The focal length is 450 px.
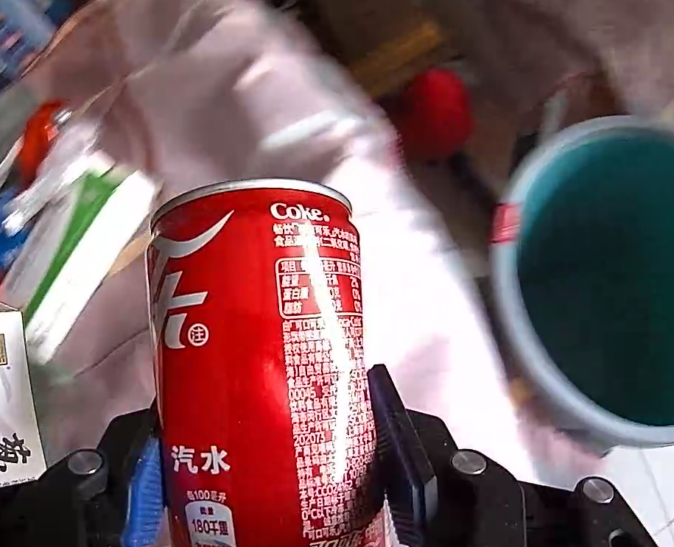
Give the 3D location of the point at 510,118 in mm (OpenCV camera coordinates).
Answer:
(168, -144, 392)

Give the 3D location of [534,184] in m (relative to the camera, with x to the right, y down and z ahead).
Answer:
(0.143, -0.062, 0.301)

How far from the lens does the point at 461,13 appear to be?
1.251ft

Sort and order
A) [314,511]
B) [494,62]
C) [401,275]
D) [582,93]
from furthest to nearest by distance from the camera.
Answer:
[494,62] → [582,93] → [401,275] → [314,511]

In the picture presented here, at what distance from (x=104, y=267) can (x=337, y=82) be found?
0.703 ft

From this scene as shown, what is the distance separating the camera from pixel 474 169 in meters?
0.773

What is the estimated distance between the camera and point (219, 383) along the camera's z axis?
83 millimetres

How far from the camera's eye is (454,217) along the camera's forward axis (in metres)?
0.773

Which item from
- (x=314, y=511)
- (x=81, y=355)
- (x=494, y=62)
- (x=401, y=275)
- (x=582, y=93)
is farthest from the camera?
(x=494, y=62)

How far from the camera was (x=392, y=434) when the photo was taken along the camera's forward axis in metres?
0.089

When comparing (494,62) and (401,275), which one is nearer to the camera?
(401,275)

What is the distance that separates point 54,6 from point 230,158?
473mm

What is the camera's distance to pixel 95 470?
0.228 feet

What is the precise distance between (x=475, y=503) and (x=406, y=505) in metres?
0.016

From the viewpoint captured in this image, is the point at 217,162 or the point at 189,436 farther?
the point at 217,162

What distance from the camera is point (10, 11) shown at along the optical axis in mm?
387

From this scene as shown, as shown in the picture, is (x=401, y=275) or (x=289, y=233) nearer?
(x=289, y=233)

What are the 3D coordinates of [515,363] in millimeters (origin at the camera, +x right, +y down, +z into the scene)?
(113, 56, 266)

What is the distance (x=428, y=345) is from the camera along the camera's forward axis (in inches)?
8.39

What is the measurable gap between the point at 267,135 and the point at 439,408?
18.9 cm

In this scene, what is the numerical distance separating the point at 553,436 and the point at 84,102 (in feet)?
1.737

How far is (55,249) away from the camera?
28.3 cm

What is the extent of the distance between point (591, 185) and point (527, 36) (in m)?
0.139
